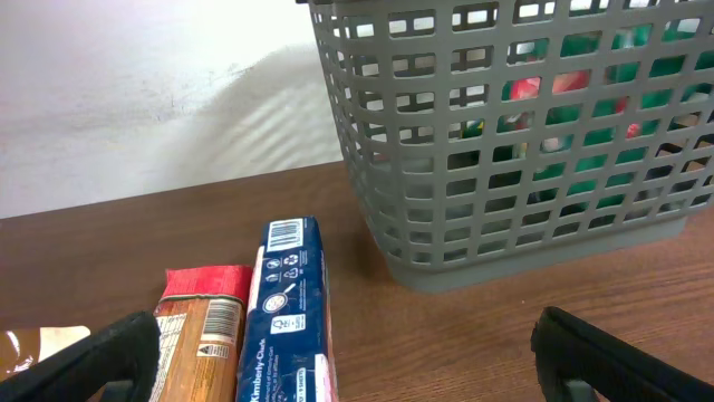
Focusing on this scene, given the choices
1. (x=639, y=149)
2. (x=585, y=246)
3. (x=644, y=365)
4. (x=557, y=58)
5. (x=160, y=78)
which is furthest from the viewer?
(x=160, y=78)

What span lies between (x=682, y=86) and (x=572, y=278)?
17.9cm

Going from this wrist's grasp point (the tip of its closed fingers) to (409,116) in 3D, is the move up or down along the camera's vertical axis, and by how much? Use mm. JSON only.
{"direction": "up", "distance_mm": 88}

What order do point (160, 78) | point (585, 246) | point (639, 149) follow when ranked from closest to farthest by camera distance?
1. point (639, 149)
2. point (585, 246)
3. point (160, 78)

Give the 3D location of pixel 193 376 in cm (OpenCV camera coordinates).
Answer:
(-11.4, 12.0, 24.7)

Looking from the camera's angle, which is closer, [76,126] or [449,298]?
[449,298]

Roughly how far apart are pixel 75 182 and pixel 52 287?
21.5 cm

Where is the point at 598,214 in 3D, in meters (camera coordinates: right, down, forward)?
(0.211, 0.011, 0.317)

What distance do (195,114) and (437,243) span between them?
0.43 metres

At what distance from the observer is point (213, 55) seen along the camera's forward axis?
0.51 meters

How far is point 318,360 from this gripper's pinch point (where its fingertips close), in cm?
12.9

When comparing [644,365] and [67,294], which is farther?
[67,294]

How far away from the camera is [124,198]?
581 mm

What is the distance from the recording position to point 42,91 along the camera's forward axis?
483 mm

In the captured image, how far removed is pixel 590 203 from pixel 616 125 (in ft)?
0.25

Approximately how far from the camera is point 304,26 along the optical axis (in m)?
0.51

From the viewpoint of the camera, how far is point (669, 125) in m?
0.28

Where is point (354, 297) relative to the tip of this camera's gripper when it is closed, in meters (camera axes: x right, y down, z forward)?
(-0.004, 0.058, 0.252)

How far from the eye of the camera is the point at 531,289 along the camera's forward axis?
33.2 cm

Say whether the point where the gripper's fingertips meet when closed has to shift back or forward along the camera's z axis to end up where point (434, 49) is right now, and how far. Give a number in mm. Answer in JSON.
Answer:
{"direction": "forward", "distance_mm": 108}

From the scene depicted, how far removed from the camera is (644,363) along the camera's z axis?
0.07 metres

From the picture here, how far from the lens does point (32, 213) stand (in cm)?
56.4

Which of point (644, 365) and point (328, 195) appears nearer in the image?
point (644, 365)

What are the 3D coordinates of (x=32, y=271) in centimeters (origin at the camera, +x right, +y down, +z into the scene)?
(-39.4, 8.4, 43.3)

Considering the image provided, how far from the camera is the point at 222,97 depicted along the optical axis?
53.6 centimetres

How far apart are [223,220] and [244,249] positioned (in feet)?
0.28

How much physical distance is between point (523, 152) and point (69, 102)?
1.899 ft
